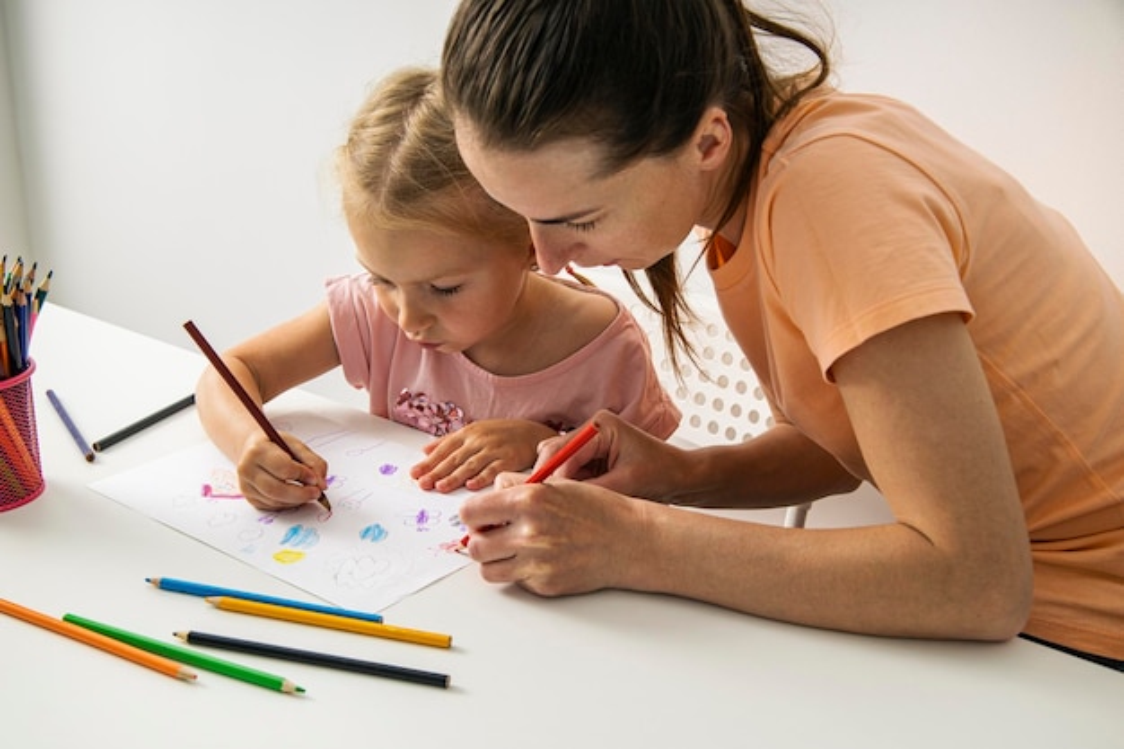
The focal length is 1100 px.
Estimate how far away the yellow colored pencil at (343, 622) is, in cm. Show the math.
Edges: (206, 599), (452, 643)
Physical size parallel to the image plane: about 17.7 cm
Size in the image = sqrt((452 - 206)^2 + (643 - 599)^2) = 250 px
Depth = focal length * physical size / size in the image = 1100 * 17.7 / 250 = 77.9 cm
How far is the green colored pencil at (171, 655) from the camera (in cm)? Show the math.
Edges: (65, 620), (304, 691)
Physical size parallel to the image plane: about 16.6 cm
Size in the image = sqrt((304 - 65)^2 + (691 - 620)^2) = 249 px
Depth = focal length * physical size / size in the image = 1100 * 16.6 / 249 = 73.3 cm
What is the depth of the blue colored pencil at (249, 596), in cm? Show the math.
Edges: (145, 579), (380, 621)
Physical size parallel to the image plane: about 17.5 cm
Size in the image = sqrt((380 - 145)^2 + (621 - 579)^2) = 239 px
Depth = focal length * physical size / size in the image = 1100 * 17.5 / 239 = 80.5 cm
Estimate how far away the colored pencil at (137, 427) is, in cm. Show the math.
Edges: (93, 449), (195, 397)
Physical size parallel to the image plane: about 11.7 cm
Size in the image = sqrt((195 - 93)^2 + (449 - 397)^2) = 114 px
Depth = focal length * physical size / size in the image = 1100 * 11.7 / 114 = 112.9 cm
